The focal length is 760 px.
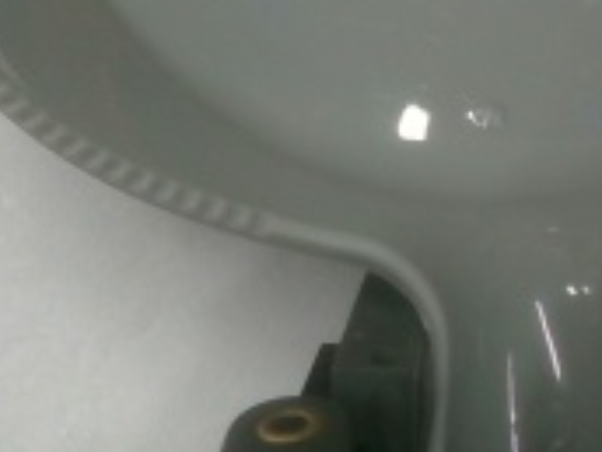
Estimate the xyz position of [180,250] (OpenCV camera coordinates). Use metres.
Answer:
(-0.016, 0.004, 0.114)

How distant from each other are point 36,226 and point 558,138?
2.98 inches

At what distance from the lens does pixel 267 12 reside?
12.0 cm

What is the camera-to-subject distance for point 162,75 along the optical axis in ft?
0.378

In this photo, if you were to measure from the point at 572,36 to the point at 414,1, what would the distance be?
2.6cm

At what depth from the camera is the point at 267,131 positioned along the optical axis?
111 mm

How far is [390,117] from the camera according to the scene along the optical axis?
11.4cm

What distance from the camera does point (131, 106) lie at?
106mm

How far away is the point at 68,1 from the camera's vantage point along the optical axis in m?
0.117

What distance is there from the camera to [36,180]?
11.7 cm

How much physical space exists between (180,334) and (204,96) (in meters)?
0.034

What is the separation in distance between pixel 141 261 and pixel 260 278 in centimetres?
1.6

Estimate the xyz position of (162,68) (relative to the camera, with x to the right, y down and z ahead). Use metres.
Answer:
(-0.019, -0.022, 0.116)

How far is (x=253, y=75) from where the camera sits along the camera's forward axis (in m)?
0.117

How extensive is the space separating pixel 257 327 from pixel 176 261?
0.58 inches

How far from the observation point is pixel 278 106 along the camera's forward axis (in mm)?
114

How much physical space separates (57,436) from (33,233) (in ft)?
0.120

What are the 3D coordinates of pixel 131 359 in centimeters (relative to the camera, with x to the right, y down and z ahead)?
(-2.3, 1.9, 11.4)
